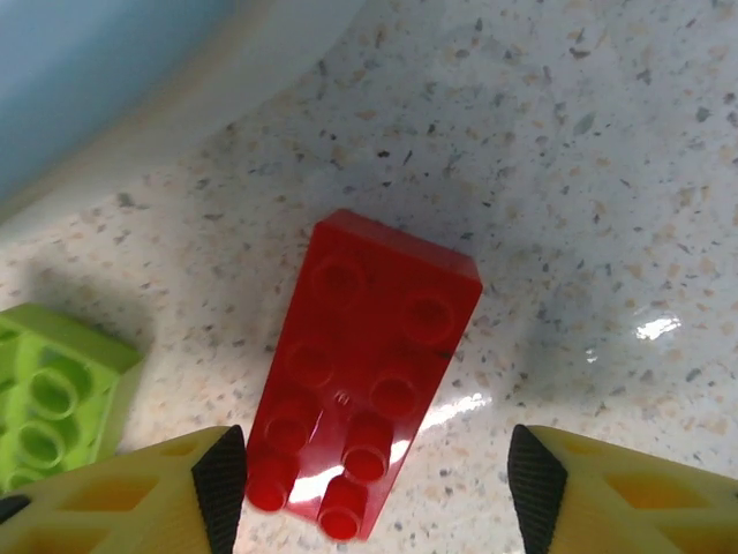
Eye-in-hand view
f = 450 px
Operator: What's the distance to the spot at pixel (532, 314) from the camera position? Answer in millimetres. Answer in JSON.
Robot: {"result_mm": 97}
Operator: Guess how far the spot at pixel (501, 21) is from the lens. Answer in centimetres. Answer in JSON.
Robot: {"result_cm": 8.2}
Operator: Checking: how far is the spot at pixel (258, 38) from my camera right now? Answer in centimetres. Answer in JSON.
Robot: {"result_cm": 8.7}
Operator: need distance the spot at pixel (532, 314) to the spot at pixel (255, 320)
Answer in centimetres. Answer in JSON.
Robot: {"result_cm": 6.3}
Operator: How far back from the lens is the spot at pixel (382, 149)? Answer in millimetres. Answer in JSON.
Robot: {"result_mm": 92}
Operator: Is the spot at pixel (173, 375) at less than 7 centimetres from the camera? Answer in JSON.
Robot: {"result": false}
